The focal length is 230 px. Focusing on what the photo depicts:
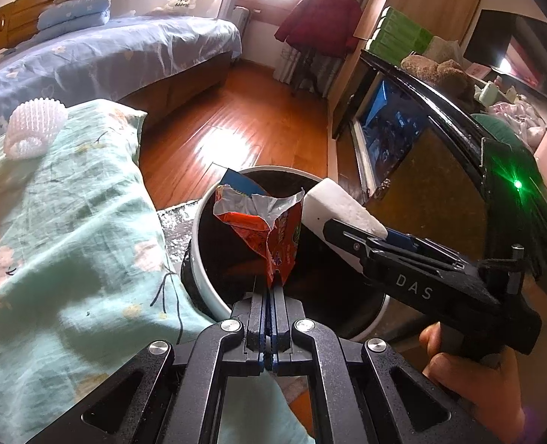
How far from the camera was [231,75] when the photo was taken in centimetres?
170.3

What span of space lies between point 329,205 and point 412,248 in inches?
3.43

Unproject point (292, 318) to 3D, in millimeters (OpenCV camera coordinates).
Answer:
(8, 38, 87)

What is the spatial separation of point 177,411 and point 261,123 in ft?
4.58

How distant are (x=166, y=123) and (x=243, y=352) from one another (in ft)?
3.94

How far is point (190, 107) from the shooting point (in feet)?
3.82

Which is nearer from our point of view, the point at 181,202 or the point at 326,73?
the point at 181,202

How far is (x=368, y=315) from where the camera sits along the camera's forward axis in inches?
7.78

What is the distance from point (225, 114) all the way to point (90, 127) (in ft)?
3.85

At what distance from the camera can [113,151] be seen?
0.594 feet

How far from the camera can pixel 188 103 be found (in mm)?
1190

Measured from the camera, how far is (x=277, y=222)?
117mm

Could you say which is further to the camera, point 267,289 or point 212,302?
point 212,302

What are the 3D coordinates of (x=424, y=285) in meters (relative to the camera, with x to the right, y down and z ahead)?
(0.074, 0.031, 0.093)

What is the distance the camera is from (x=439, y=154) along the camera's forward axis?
0.32 meters

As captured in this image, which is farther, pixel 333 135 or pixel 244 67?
pixel 244 67

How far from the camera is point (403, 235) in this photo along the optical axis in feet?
0.62

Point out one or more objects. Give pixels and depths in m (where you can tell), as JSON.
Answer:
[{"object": "teal flowered cloth", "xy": [62, 237]}, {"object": "torn red snack wrapper", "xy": [264, 234], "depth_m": 0.116}]
